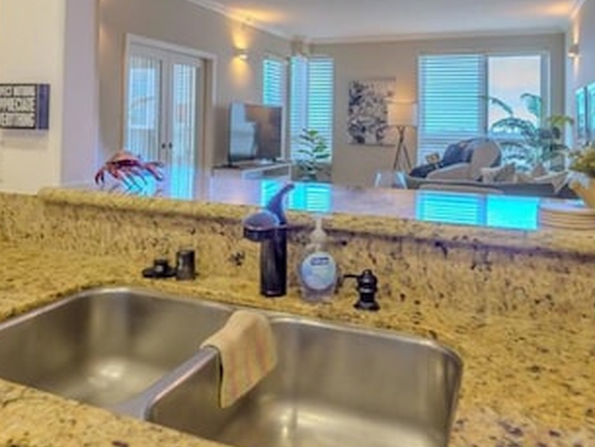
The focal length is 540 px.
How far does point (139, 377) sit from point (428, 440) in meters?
0.65

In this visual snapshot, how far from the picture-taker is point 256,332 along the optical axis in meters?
1.07

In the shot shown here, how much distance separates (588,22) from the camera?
4.85 m

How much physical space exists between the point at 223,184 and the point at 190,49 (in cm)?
405

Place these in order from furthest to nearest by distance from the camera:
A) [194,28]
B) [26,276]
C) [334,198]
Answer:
[194,28]
[334,198]
[26,276]

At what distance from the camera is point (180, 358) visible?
1.26 meters

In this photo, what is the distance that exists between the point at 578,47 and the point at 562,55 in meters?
1.54

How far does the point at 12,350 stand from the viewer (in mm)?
1101

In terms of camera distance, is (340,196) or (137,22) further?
(137,22)

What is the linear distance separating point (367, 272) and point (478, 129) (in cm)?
658

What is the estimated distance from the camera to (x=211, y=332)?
4.00 ft

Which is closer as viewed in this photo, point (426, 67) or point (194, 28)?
point (194, 28)

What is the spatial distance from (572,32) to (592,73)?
177cm

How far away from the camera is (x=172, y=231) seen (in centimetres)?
144

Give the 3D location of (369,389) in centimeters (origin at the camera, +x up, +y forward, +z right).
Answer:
(-32, 110, 14)

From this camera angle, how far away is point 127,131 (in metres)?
4.79

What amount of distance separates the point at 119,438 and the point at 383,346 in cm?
55

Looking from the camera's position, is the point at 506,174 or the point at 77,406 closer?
the point at 77,406

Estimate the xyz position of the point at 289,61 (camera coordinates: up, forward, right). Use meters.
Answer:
(2.41, 7.73, -0.13)

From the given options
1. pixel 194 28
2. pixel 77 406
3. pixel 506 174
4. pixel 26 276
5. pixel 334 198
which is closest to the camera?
pixel 77 406

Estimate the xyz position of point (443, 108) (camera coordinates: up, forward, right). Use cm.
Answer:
(163, 739, 202)

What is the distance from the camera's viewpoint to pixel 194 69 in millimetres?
5706

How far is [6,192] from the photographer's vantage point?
5.47ft
